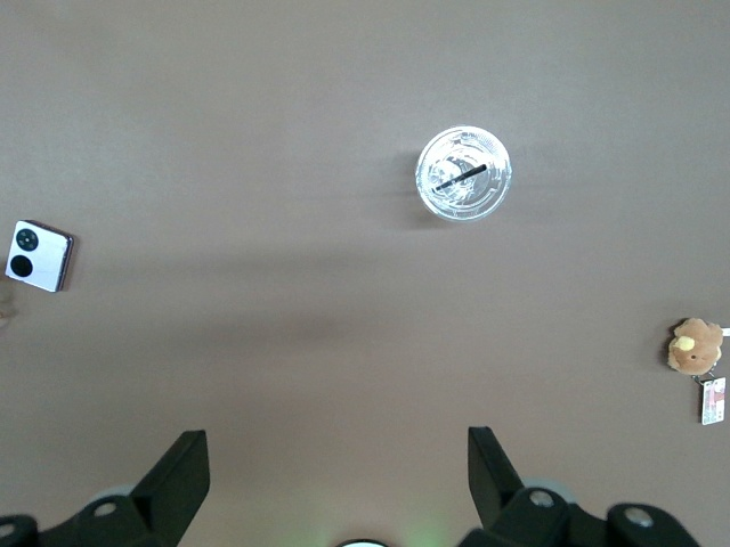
Euclidean the phone at (40, 255)–the spot at (603, 361) - 81.6 cm
greater camera distance (the spot at (603, 361), the spot at (485, 445)) - the spot at (603, 361)
the phone at (40, 255) depth value - 61.5 cm
dist the spot at (548, 267) to the spot at (363, 350) - 28.6 cm
camera range to the spot at (130, 400) - 67.3 cm
